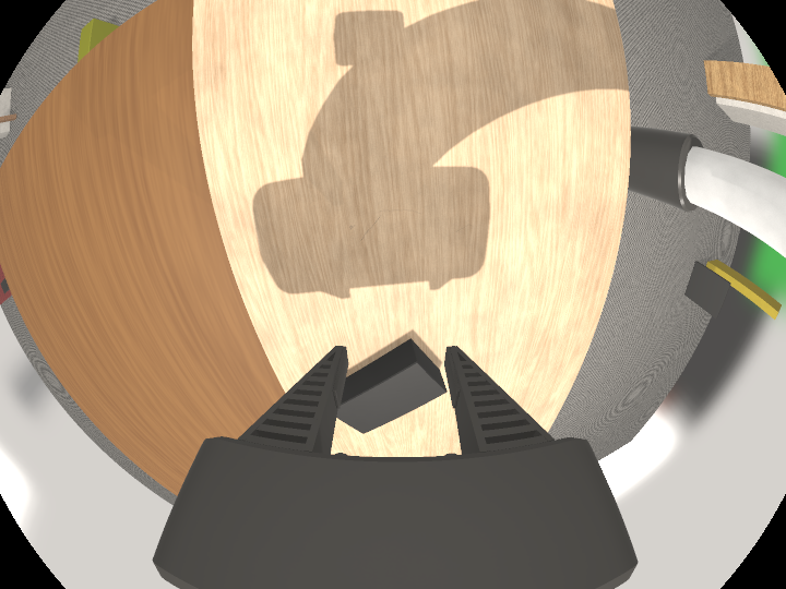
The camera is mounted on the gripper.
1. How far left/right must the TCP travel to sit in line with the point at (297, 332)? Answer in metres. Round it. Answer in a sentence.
The TCP must translate sideways to align with the point at (297, 332), by 0.08 m left.
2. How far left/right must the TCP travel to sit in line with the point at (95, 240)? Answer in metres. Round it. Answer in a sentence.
The TCP must translate sideways to align with the point at (95, 240), by 0.26 m left.
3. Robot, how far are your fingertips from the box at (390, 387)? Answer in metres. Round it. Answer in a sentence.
Distance from the claw tips to the box is estimated at 0.06 m.
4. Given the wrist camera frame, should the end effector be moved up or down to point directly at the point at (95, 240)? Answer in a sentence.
In the wrist camera frame, the gripper points at the point at (95, 240) by going up.
